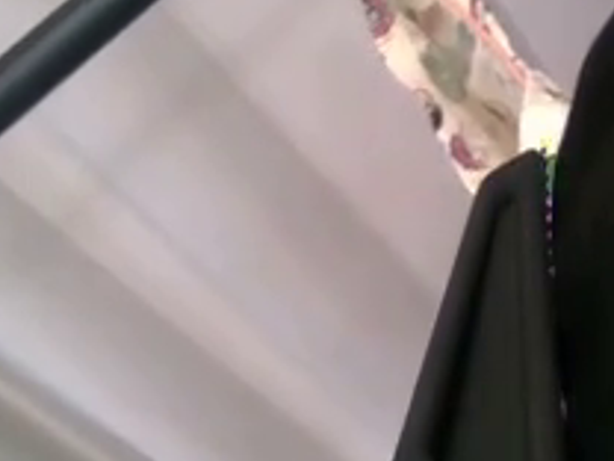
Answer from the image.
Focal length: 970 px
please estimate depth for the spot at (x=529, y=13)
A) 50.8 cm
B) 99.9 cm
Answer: B) 99.9 cm
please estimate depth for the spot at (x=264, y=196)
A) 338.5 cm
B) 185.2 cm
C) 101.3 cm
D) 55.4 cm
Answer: C) 101.3 cm
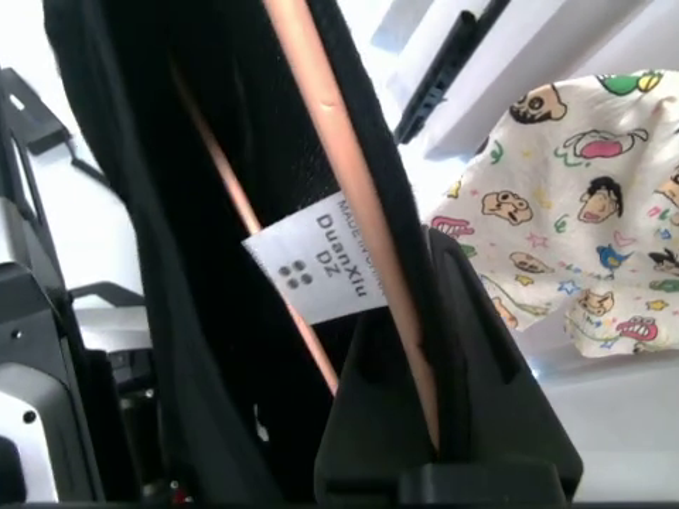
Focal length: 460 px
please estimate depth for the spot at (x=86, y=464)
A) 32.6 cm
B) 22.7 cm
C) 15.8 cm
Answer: A) 32.6 cm
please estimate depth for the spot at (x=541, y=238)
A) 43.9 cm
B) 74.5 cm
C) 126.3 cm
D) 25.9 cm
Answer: A) 43.9 cm
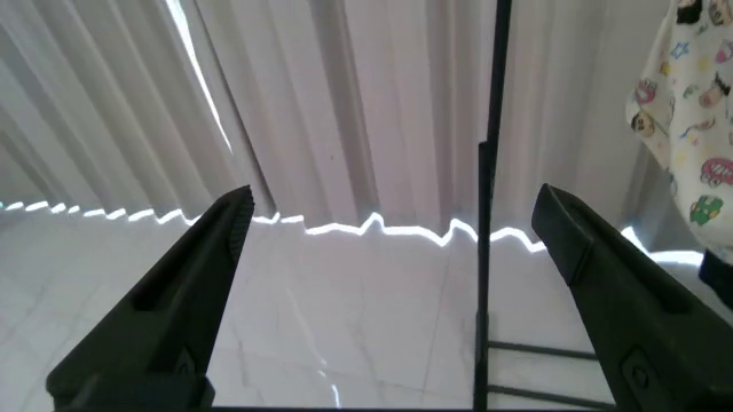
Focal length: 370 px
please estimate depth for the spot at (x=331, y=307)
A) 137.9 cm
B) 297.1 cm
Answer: A) 137.9 cm
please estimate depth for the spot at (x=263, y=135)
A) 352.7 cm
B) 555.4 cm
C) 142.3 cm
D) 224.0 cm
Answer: C) 142.3 cm
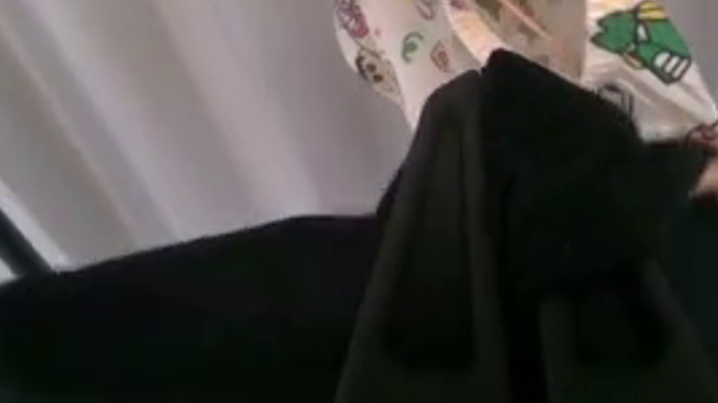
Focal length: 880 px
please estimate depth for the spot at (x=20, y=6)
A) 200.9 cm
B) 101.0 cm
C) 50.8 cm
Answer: B) 101.0 cm
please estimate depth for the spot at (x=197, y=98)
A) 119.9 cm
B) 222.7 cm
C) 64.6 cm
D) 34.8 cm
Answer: A) 119.9 cm
